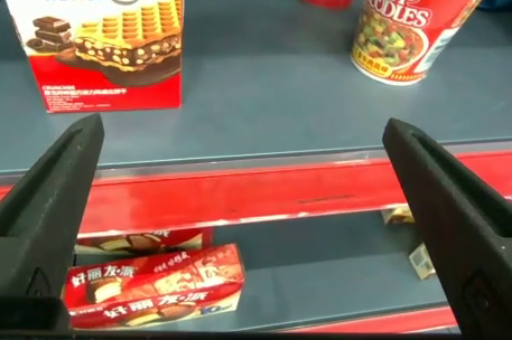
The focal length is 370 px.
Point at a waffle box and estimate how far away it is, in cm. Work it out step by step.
Pixel: (93, 20)
Endpoints: (15, 25), (183, 25)
Apparent span = 183 - 15 = 168 px
Physical span ≈ 10.4 cm
Distance = focal length × physical span / apparent span = 370 × 10.4 / 168 = 22.9 cm
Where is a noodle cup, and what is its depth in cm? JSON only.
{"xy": [424, 5], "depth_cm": 26.9}
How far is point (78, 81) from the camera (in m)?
0.257
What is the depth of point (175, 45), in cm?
25.0
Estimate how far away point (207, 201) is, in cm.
25.8
